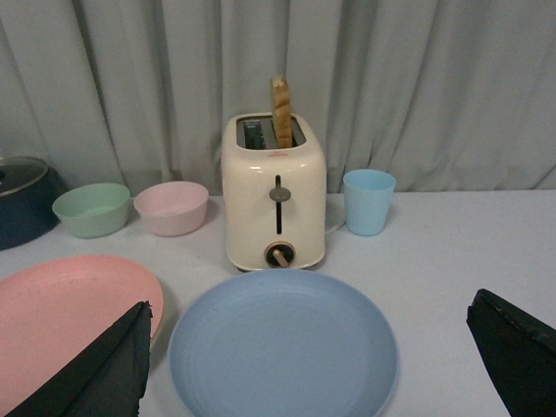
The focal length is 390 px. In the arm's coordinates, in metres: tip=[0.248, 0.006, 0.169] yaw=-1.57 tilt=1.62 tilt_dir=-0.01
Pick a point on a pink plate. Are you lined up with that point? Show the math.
Pink plate: at (27, 325)
Where the gripper would land if it went straight down: below the picture
Offset right in the picture ~ -0.282 m
Offset up in the picture ~ 0.255 m
Picture right, in the arm's axes = (cos(yaw), sin(yaw)) = (cos(-1.57), sin(-1.57)) = (0.001, -1.000)
Picture up, in the arm's axes = (-sin(yaw), cos(yaw)) = (1.000, 0.001)
Move = offset right * picture right + offset up * picture up = -0.282 * (0.001, -1.000) + 0.255 * (1.000, 0.001) = (0.255, 0.282) m
Target = tip + move = (0.248, 0.006) + (0.255, 0.282) = (0.503, 0.288) m
Length of the move = sqrt(0.255**2 + 0.282**2) = 0.380 m
Lined up (within 0.02 m)? 0.380 >= 0.02, so no
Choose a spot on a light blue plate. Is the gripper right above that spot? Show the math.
Light blue plate: at (282, 354)
Where the gripper would land if it went straight down: below the picture
Offset right in the picture ~ 0.006 m
Offset up in the picture ~ 0.209 m
Picture right, in the arm's axes = (cos(yaw), sin(yaw)) = (cos(-1.57), sin(-1.57)) = (0.001, -1.000)
Picture up, in the arm's axes = (-sin(yaw), cos(yaw)) = (1.000, 0.001)
Move = offset right * picture right + offset up * picture up = 0.006 * (0.001, -1.000) + 0.209 * (1.000, 0.001) = (0.209, -0.006) m
Target = tip + move = (0.248, 0.006) + (0.209, -0.006) = (0.457, 0.000) m
Length of the move = sqrt(0.209**2 + (-0.006)**2) = 0.209 m
Lined up (within 0.02 m)? 0.209 >= 0.02, so no
